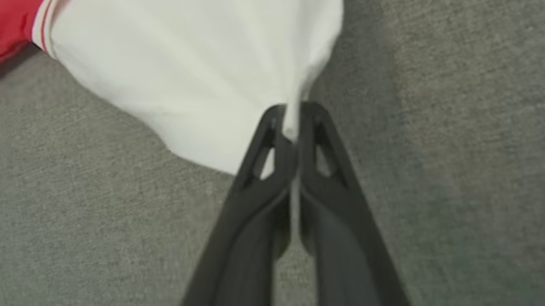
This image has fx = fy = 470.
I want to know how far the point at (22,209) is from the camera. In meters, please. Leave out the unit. 0.239
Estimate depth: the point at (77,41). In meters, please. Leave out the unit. 0.185
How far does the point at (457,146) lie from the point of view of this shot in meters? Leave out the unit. 0.118
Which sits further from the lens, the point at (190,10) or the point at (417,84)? point at (190,10)
